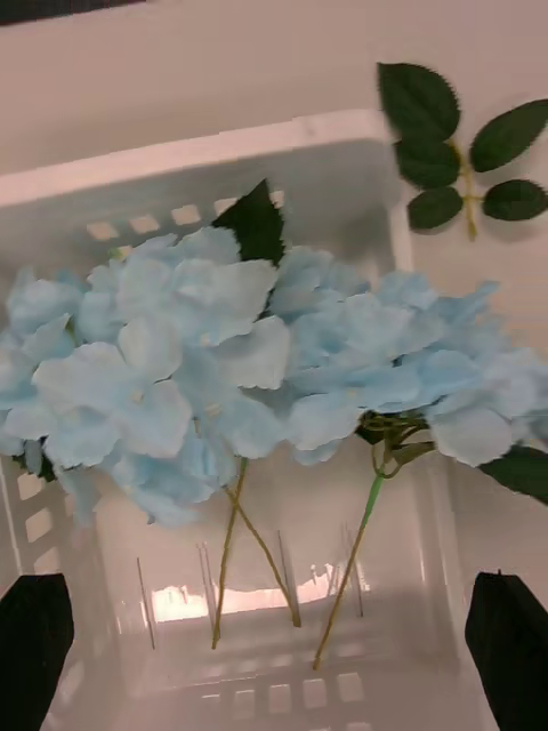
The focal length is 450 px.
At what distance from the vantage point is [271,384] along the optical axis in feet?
0.606

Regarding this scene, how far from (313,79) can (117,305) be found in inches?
9.92

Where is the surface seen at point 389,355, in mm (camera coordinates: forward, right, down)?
(193, 51, -4)

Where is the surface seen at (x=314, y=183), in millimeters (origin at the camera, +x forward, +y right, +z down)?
(246, 24, -101)

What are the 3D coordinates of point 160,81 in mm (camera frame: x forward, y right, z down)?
(329, -83, -211)

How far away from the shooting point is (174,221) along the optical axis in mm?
260

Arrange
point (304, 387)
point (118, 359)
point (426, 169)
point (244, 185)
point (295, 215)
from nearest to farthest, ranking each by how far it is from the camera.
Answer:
point (118, 359) → point (304, 387) → point (244, 185) → point (295, 215) → point (426, 169)

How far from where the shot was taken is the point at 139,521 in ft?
1.074

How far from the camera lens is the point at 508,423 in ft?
0.647

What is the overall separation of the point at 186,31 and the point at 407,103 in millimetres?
171

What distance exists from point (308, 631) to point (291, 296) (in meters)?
0.253

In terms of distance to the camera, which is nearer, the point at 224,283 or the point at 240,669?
the point at 224,283

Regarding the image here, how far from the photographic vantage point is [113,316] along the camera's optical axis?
0.187m

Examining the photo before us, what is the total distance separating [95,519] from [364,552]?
0.198 meters

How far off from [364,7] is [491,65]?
102 mm

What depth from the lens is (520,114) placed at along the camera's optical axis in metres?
0.292

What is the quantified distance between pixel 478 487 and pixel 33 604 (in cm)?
32.0

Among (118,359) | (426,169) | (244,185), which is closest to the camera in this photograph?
(118,359)

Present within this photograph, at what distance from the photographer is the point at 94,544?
32.0 cm

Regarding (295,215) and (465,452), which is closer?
(465,452)

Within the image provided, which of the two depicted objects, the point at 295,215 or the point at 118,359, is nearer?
the point at 118,359

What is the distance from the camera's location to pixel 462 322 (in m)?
0.204

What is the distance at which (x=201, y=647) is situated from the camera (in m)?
0.330
